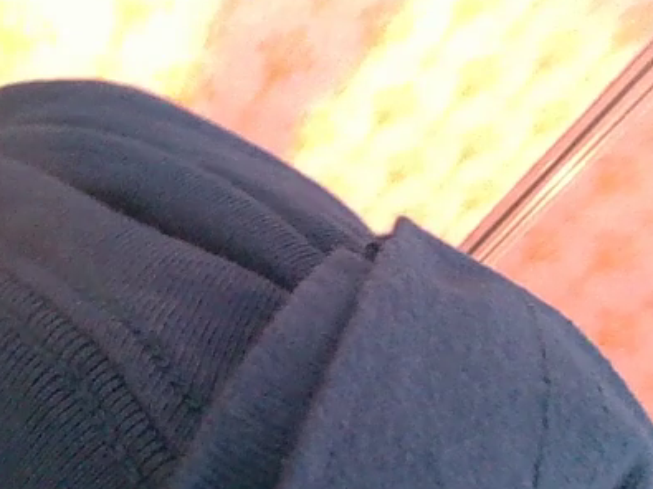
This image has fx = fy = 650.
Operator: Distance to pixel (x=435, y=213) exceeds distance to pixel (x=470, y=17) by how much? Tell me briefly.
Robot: It's 8.0 inches farther away.
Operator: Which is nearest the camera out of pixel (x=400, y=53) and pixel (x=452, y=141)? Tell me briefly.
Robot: I'd say pixel (x=400, y=53).
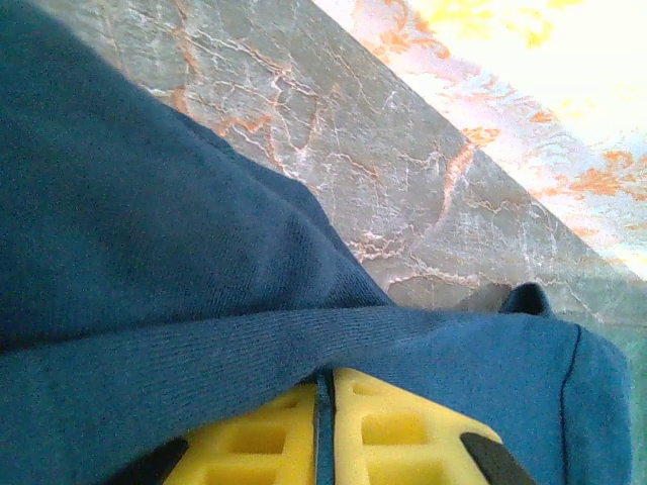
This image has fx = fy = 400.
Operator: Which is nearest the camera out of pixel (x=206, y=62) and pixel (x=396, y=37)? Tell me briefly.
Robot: I'd say pixel (x=206, y=62).
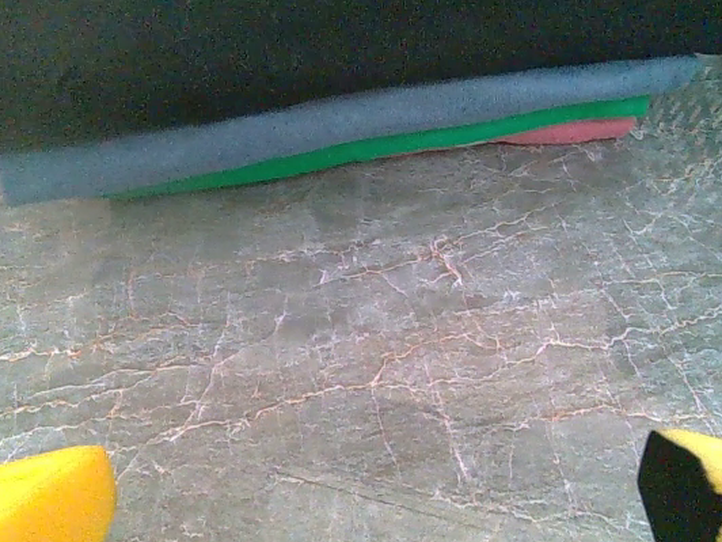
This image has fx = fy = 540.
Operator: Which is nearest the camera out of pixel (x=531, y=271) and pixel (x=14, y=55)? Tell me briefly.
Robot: I'd say pixel (x=14, y=55).
